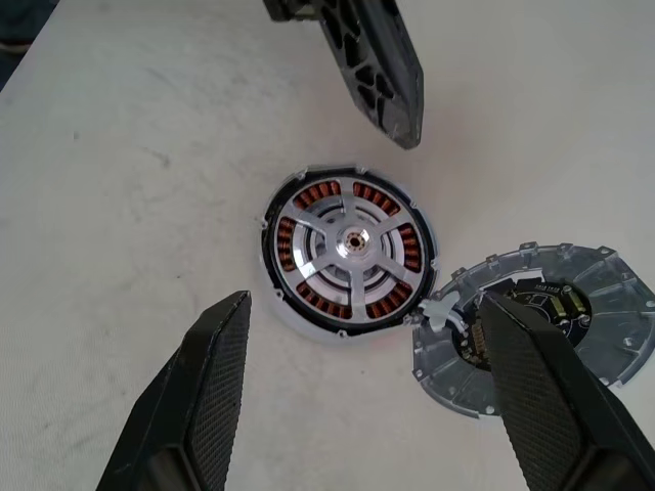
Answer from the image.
Estimate how far from the lens the point at (147, 166) is. Report lengths in metres. Just the number. 0.189
distance from camera to the lid at (610, 315) in metres? Just the number. 0.119
Compute the depth of the motor housing at (288, 312) in camera coordinates. Report lengths in metres. Just the number. 0.175
Say how much deeper the point at (333, 152) sits than the point at (505, 412). Report lengths in metres. Just the number. 0.121
